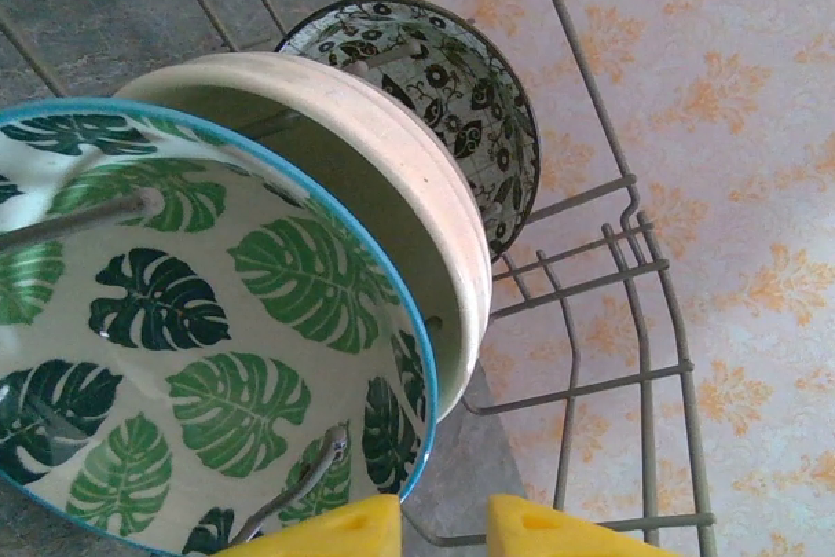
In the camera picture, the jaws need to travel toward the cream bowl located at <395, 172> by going up.
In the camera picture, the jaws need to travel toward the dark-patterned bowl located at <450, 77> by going up.
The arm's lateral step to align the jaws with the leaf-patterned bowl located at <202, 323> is 7 centimeters left.
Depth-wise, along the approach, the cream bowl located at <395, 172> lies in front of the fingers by 4 centimeters.
